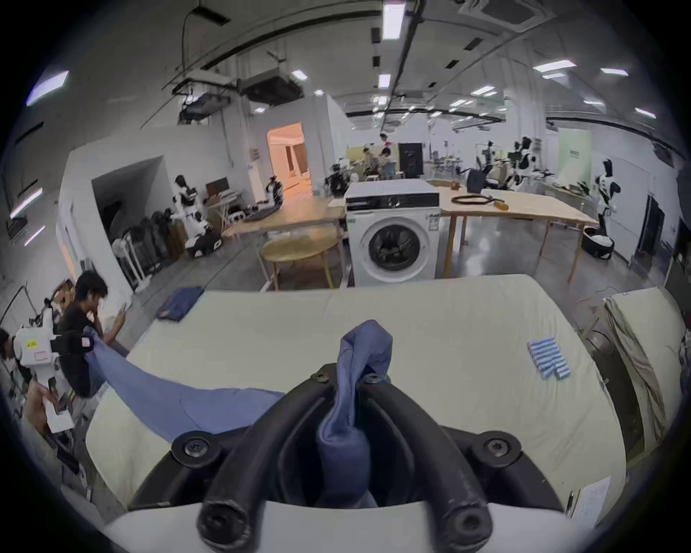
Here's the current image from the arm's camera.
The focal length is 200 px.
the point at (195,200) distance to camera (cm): 292
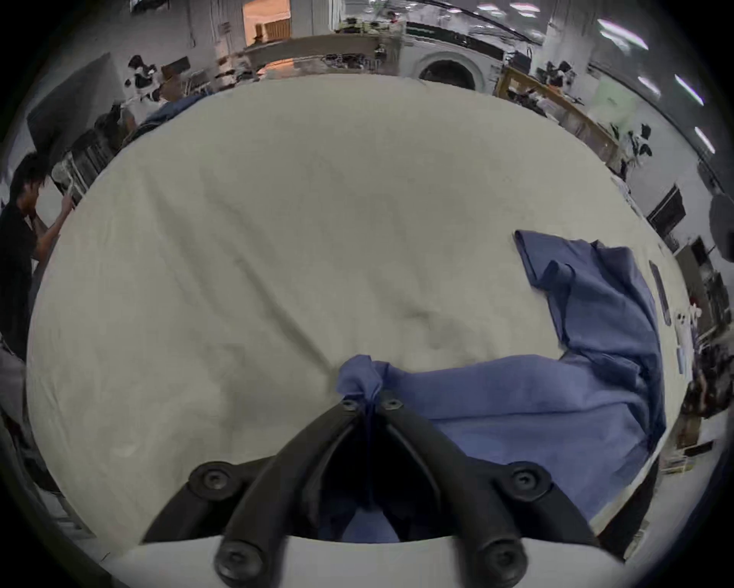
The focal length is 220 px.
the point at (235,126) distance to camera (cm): 23
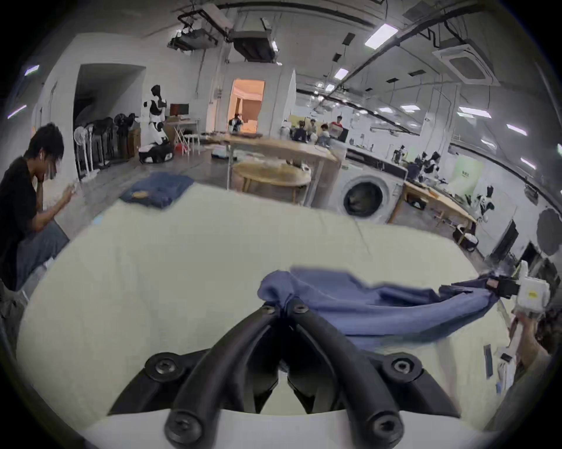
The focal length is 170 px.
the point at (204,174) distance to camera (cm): 233
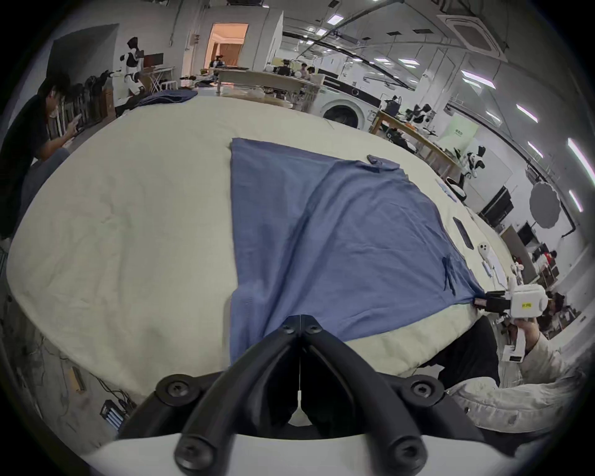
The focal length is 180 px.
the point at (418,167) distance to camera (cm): 88
